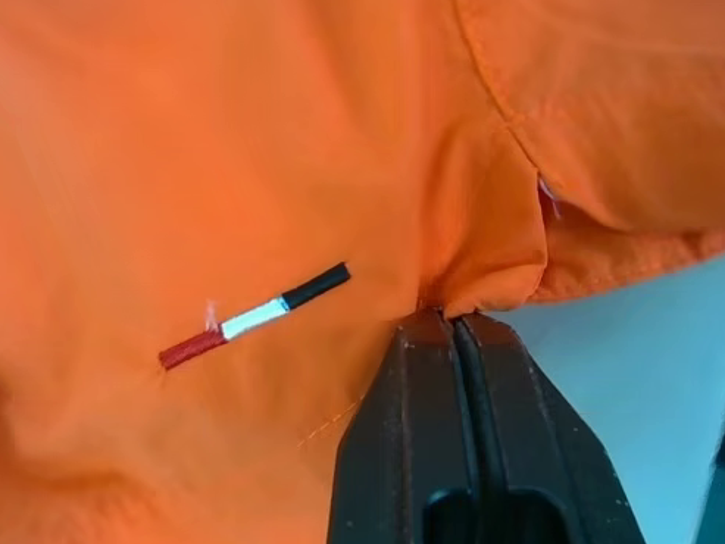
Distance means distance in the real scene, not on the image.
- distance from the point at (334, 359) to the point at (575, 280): 4.3 cm
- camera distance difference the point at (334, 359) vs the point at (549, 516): 4.1 cm
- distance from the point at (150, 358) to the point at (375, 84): 6.1 cm
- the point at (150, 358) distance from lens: 10.4 cm
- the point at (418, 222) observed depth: 9.2 cm
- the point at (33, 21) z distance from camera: 9.6 cm
